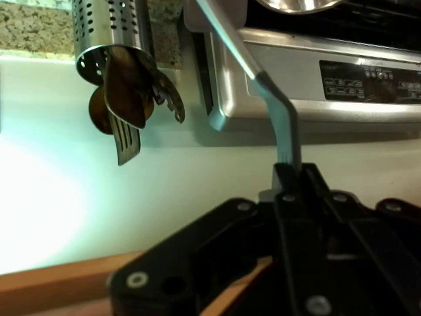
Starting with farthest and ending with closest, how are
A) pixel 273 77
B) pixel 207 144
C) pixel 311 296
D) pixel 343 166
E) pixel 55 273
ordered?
pixel 343 166 > pixel 207 144 > pixel 273 77 > pixel 55 273 > pixel 311 296

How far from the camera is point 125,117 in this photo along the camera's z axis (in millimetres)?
417

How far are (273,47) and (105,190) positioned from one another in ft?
1.25

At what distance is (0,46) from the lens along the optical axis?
1.829 ft

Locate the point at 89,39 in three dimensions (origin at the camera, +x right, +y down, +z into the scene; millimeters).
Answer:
(-170, -168, 473)

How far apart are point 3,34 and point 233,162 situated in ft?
1.47

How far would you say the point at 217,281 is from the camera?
11.1cm

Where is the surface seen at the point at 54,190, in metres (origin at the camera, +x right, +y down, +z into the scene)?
(-0.243, 0.051, 0.529)

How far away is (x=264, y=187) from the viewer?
0.65m

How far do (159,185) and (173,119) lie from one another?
0.14m

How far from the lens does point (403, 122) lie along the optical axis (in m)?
0.67

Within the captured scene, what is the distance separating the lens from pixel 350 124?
24.77 inches

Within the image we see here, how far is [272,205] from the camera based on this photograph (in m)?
0.13

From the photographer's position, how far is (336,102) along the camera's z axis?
1.945 feet

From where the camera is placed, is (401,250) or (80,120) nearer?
(401,250)

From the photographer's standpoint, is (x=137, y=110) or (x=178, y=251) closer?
(x=178, y=251)

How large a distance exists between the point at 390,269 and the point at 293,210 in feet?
0.14

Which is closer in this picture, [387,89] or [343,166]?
[387,89]

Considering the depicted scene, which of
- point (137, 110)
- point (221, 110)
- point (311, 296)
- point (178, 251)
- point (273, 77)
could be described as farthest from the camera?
point (273, 77)

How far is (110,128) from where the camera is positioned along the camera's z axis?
0.54 metres

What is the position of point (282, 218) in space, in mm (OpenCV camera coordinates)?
(24, 20, 107)

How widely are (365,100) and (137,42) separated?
0.44 meters

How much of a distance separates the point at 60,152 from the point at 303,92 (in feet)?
1.40
